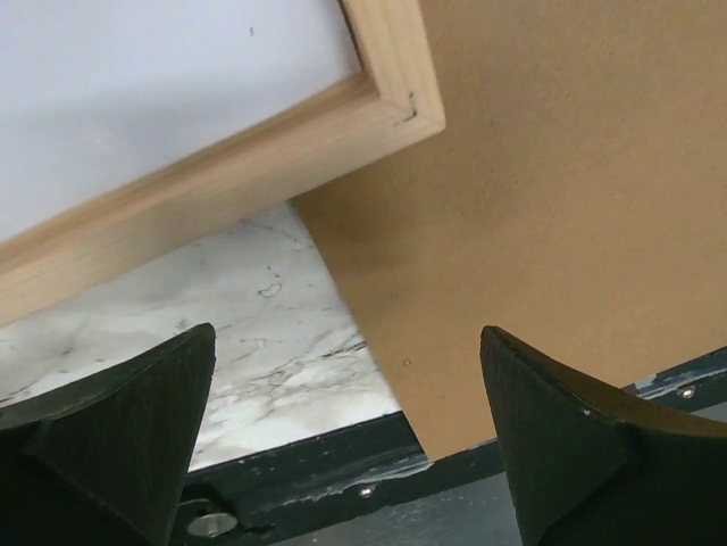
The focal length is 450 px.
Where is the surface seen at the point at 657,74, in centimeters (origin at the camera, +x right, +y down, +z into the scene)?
(9.7, -6.9, 14.8)

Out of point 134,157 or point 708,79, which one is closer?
point 134,157

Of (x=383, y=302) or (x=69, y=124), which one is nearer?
(x=69, y=124)

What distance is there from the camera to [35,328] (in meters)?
0.159

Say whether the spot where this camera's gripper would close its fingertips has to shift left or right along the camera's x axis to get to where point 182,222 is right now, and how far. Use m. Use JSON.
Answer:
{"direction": "left", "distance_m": 0.048}

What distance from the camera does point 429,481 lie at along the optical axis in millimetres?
325

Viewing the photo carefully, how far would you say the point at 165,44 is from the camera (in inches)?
4.37

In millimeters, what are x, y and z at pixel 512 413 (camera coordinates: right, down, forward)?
(38, 35, 116)

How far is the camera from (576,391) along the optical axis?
0.089m

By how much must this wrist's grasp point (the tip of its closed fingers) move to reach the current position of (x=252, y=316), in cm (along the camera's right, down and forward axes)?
(-3.9, -0.3, 3.0)

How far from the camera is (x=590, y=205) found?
0.181 m

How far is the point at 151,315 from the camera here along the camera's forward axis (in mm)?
167

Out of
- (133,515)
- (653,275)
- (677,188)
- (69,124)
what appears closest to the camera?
(133,515)

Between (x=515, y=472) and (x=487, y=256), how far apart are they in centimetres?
9.5

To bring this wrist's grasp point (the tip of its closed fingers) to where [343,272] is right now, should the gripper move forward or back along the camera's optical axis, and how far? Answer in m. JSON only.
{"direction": "forward", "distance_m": 0.026}

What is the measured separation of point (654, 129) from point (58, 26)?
0.189 metres

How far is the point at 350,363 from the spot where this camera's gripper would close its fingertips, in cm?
6.9

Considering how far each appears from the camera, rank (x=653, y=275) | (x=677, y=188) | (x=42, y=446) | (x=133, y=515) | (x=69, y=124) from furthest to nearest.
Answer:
(x=653, y=275)
(x=677, y=188)
(x=69, y=124)
(x=133, y=515)
(x=42, y=446)

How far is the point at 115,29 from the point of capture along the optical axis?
0.107 metres

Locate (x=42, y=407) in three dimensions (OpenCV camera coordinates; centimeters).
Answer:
(-5.9, 2.4, 8.0)

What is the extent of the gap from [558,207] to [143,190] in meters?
0.150

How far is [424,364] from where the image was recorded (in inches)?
8.97

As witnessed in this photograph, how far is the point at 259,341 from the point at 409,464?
164 millimetres

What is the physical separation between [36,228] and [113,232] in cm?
2.8

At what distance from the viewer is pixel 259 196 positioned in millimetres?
130

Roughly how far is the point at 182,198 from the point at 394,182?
0.224ft

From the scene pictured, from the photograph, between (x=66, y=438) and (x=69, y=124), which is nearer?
(x=66, y=438)
